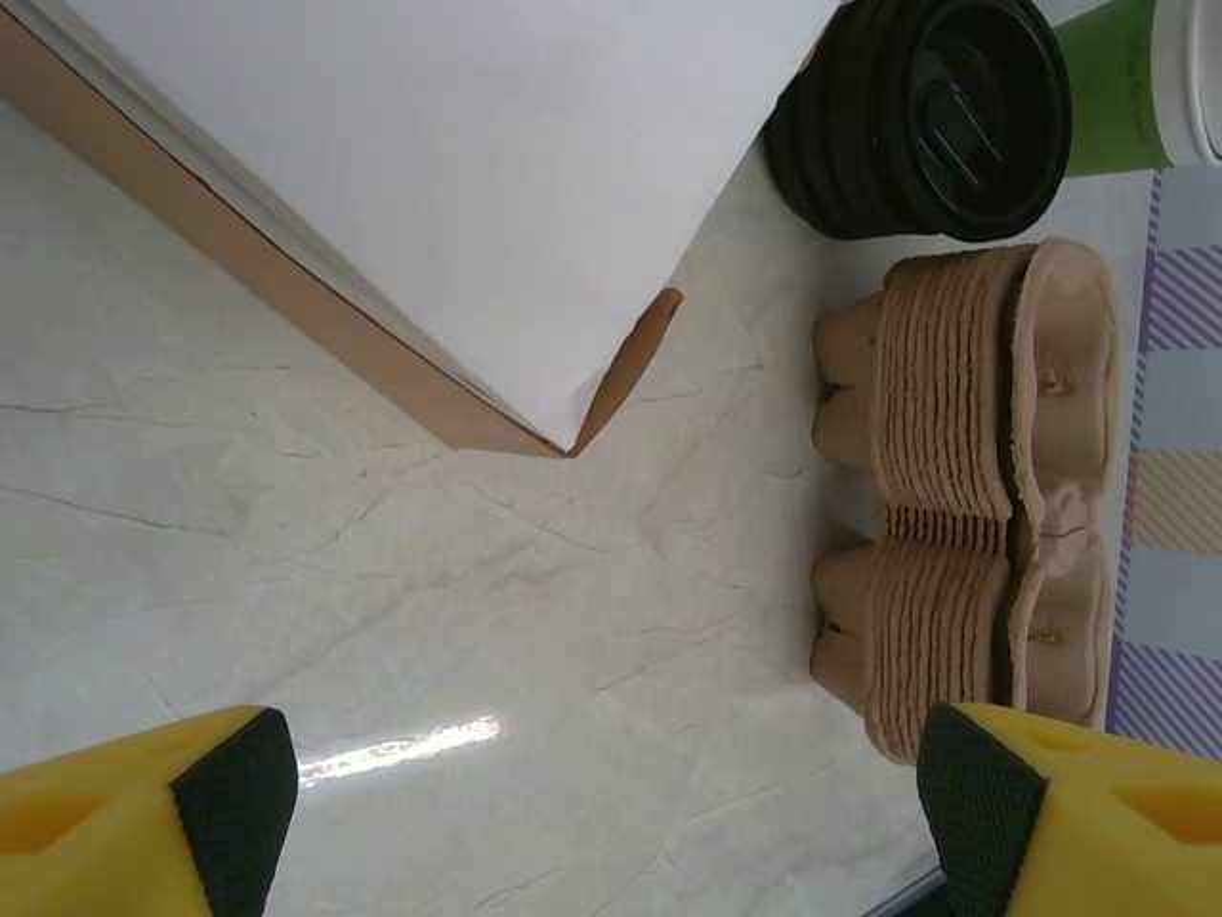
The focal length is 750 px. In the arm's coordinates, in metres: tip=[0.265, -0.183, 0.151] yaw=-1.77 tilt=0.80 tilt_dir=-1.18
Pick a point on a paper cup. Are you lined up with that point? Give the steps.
Paper cup: pixel (1142, 65)
Spot straight below the gripper: (268, 580)
Offset right in the picture ~ 0.322 m
Offset up in the picture ~ 0.189 m
Picture right, in the arm's axes = (cos(yaw), sin(yaw)) = (cos(-1.77), sin(-1.77)) = (-0.198, -0.980)
Picture up, in the arm's axes = (-sin(yaw), cos(yaw)) = (0.980, -0.198)
Move = offset right * picture right + offset up * picture up = 0.322 * (-0.198, -0.980) + 0.189 * (0.980, -0.198) = (0.121, -0.353) m
Goal = tip + move = (0.265, -0.183) + (0.121, -0.353) = (0.386, -0.536) m
Distance to move = sqrt(0.121**2 + (-0.353)**2) = 0.373 m
Lined up (within 0.02 m)? 0.373 >= 0.02, so no
